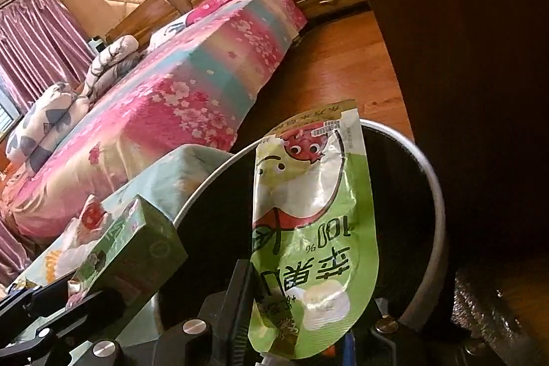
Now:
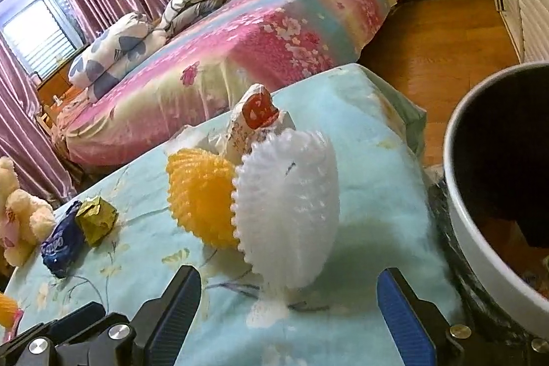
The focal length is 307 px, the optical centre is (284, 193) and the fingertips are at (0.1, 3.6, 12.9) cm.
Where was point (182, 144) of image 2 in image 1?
[67, 238]
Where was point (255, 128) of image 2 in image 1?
[91, 229]
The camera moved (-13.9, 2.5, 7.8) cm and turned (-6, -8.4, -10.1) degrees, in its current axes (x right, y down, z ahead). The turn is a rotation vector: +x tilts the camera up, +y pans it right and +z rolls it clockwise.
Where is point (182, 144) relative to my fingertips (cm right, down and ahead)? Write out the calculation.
Same point in image 1: (67, 238)
Lens distortion: too large to triangulate
Depth ≈ 30.7 cm
Right of the camera ≈ -10.7 cm
Down from the camera ≈ -5.1 cm
Offset = (right, down, depth) - fingertips = (-10.7, -5.1, 30.7) - (0.1, 3.6, 12.9) = (-10.8, -8.7, 17.8) cm
Would the fingertips close on that exact spot? no
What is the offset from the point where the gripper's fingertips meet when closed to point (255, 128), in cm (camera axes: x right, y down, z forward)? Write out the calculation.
Same point in image 1: (91, 229)
Lens distortion: too large to triangulate
Depth ≈ 22.2 cm
Right of the camera = (x - centre x) * depth / focal length = (255 - 284) * 22.2 / 307 = -2.1 cm
Down from the camera = (y - centre y) * depth / focal length = (128 - 193) * 22.2 / 307 = -4.7 cm
Offset = (right, down, depth) - fingertips = (-2.1, -4.7, 22.2) - (0.1, 3.6, 12.9) = (-2.2, -8.3, 9.3) cm
Would the fingertips close on that exact spot? no
